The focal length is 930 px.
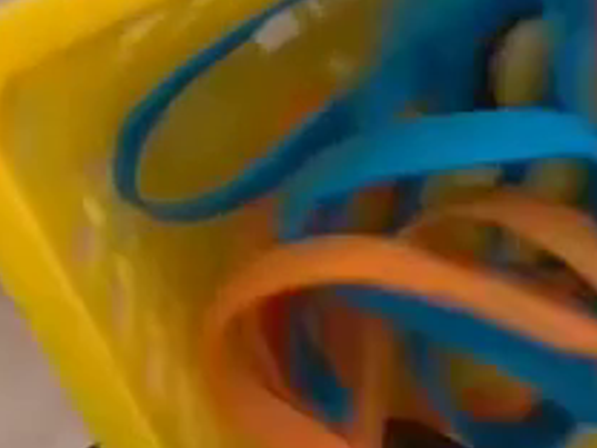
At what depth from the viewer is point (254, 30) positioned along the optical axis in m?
0.12

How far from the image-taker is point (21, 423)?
133 millimetres

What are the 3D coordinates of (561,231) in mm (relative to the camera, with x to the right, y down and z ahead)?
(32, 1, 122)

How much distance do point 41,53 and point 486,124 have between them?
0.187 ft

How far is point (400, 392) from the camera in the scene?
0.12m

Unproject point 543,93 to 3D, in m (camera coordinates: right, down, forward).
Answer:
(0.030, -0.016, 0.122)

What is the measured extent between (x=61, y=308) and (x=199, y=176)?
4.7cm

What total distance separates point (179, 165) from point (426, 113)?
1.25 inches

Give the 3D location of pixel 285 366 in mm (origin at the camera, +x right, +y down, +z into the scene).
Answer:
(-2, 18, 119)

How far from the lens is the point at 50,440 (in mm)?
135

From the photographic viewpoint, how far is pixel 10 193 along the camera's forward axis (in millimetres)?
77

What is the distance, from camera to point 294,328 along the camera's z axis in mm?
120

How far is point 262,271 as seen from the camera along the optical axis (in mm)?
113

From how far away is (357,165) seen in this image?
0.12 meters

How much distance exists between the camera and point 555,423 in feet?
0.43

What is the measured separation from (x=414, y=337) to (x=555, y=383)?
19 millimetres

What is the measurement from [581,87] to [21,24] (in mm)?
71
